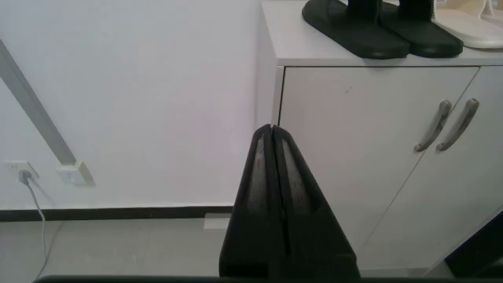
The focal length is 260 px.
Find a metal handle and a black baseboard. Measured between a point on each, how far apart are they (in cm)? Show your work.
Metal handle: at (472, 103), depth: about 36.8 cm
Black baseboard: at (189, 211), depth: about 99.4 cm
Difference across the image: about 64.1 cm
Depth difference = 99.4 - 36.8 = 62.6 cm
Total distance = sqrt(difference across the image^2 + depth difference^2) = sqrt(64.1^2 + 62.6^2) = 89.6 cm
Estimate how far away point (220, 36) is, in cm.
58.9
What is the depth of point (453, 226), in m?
0.637
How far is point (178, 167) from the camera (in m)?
0.844
